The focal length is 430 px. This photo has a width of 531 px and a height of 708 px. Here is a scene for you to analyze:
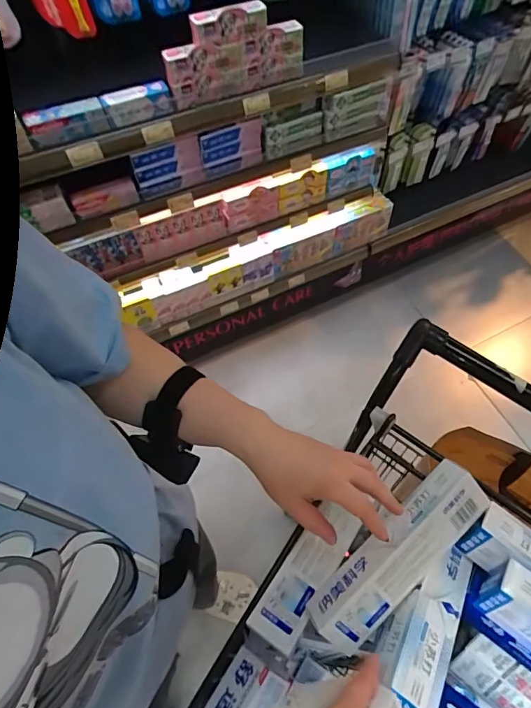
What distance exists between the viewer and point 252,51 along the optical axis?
0.97m

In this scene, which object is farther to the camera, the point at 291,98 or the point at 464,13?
the point at 464,13

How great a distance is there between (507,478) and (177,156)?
1.01 metres

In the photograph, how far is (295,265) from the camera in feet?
5.26

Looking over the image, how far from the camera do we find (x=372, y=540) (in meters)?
0.45

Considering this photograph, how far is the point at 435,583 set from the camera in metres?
0.44

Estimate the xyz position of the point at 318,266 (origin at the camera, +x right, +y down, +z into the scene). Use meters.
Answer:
(0.216, -0.334, 1.660)

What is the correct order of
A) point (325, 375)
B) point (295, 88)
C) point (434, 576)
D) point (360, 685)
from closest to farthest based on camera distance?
1. point (360, 685)
2. point (434, 576)
3. point (295, 88)
4. point (325, 375)

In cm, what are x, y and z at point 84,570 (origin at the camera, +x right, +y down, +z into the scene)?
(-12.3, 15.1, 30.8)

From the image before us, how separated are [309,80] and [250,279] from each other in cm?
64.4

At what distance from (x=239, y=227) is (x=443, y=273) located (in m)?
1.14

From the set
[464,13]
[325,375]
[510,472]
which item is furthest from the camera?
[325,375]

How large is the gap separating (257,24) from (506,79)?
1.39 m

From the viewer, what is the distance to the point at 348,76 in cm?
112.1

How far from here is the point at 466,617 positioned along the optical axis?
469mm

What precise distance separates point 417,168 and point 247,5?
3.540ft

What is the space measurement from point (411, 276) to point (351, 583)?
1.86 meters

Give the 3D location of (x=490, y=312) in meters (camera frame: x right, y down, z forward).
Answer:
(1.044, -0.187, 1.889)

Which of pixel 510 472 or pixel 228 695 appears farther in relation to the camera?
pixel 510 472

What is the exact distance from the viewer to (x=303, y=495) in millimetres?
398

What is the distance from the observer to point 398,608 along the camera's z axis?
1.418 ft

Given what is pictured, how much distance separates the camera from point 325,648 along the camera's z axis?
1.750 feet

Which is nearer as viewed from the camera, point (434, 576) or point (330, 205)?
point (434, 576)
